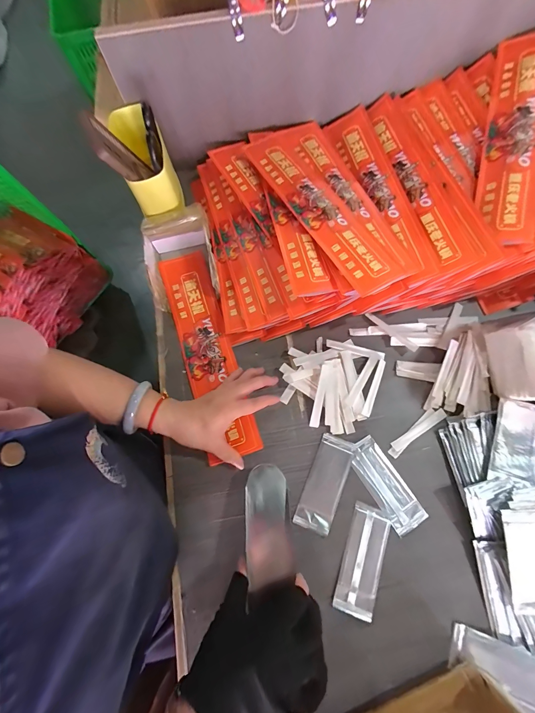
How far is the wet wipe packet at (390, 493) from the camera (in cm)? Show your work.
Edge pixels: (355, 443), (415, 528)
True size ≈ 14.2 cm
Apparent size = sqrt((415 - 355)^2 + (528 - 443)^2) = 104 px
Focal length ≈ 290 px
Depth = focal length * true size / apparent size = 290 * 14.2 / 104 = 39.6 cm
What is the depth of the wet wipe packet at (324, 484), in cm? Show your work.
Edge pixels: (340, 438), (309, 529)
True size ≈ 13.1 cm
Apparent size = sqrt((340 - 309)^2 + (529 - 438)^2) = 96 px
Depth = focal length * true size / apparent size = 290 * 13.1 / 96 = 39.6 cm
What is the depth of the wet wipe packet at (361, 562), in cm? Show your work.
Edge pixels: (376, 508), (350, 615)
True size ≈ 14.1 cm
Apparent size = sqrt((376 - 350)^2 + (615 - 508)^2) = 110 px
Depth = focal length * true size / apparent size = 290 * 14.1 / 110 = 37.2 cm
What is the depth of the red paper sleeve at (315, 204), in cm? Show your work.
Edge pixels: (260, 138), (386, 287)
True size ≈ 28.9 cm
Apparent size = sqrt((386 - 260)^2 + (287 - 138)^2) = 195 px
Depth = focal length * true size / apparent size = 290 * 28.9 / 195 = 43.0 cm
